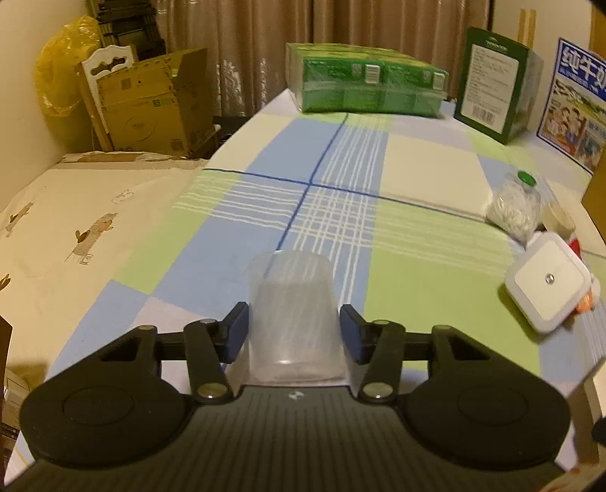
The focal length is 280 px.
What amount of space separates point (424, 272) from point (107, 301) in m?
0.249

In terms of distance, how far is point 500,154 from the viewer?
36.9 centimetres

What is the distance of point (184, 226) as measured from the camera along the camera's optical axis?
244 mm

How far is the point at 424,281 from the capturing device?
0.200 m

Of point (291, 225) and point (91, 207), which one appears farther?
point (91, 207)

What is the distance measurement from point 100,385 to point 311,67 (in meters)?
0.445

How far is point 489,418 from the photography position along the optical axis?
1.64 inches

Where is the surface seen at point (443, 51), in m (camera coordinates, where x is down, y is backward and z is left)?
(-0.912, -1.002, -0.709)

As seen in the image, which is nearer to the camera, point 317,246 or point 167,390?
point 167,390

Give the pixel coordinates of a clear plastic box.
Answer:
[293,302]

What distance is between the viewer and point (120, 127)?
927 millimetres

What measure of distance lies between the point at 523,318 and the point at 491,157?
0.301m

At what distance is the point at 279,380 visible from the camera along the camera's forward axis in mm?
126

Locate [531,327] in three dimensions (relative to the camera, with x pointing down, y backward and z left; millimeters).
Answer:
(69, -159, -188)

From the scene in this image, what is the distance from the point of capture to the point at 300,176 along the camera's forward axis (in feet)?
0.983

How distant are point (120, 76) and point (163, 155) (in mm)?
383

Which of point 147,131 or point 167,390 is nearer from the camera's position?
point 167,390

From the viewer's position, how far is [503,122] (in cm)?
38.2
